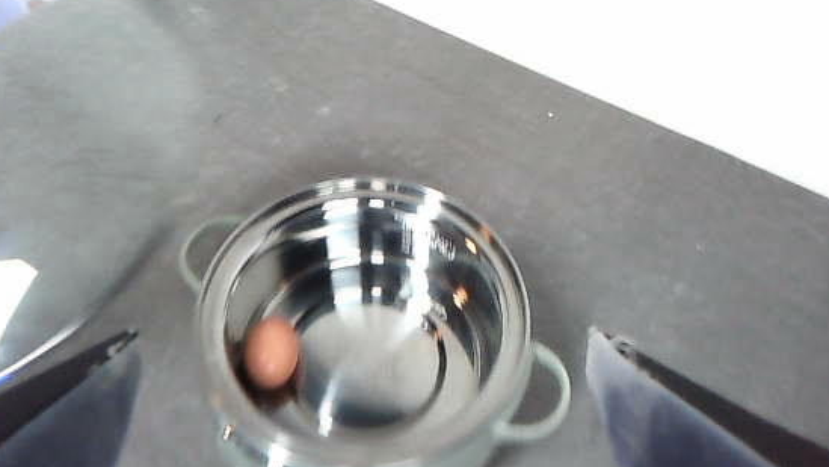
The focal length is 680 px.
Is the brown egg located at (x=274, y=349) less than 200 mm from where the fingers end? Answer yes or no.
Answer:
no
